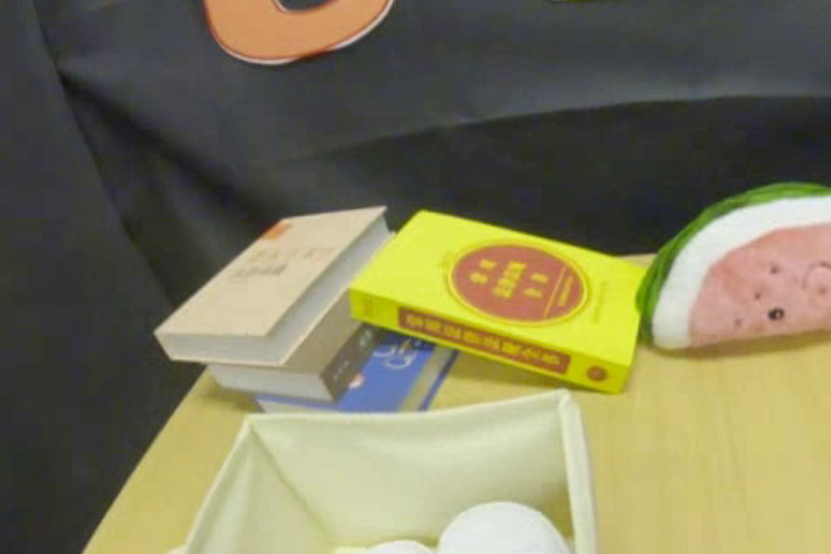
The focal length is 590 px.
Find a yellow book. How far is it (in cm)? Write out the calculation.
Location: (520, 298)
Opposite edges: (374, 255), (638, 334)
Span in the image = sqrt((638 - 374)^2 + (334 - 255)^2) = 276 px
Actual span ≈ 26.2 cm
Distance = focal length * actual span / span in the image = 590 * 26.2 / 276 = 56.0 cm
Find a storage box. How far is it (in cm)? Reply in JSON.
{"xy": [340, 481], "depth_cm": 32.8}
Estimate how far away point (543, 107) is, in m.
0.705
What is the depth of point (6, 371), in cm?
65.2
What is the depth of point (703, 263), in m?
0.494
